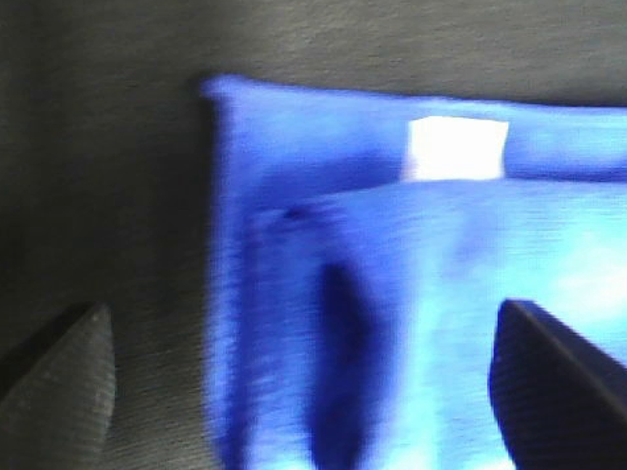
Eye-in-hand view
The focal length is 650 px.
### Which object, the point at (357, 78) or the point at (86, 370), has more distance to the camera?
the point at (357, 78)

### How much distance lies between the point at (417, 123) and the point at (164, 79), point to point? Answer in centimeters.
6.8 centimeters

### Is the point at (164, 79) nearer the camera than the point at (417, 123), or is it the reverse?
the point at (164, 79)

### Estimate, in the real 3D scene, the distance from the point at (49, 296) to the point at (357, 78). Answer in centimeters.
9.1 centimeters

### Depth estimate for the point at (140, 343), please. Answer in centimeters.
15.8 centimeters

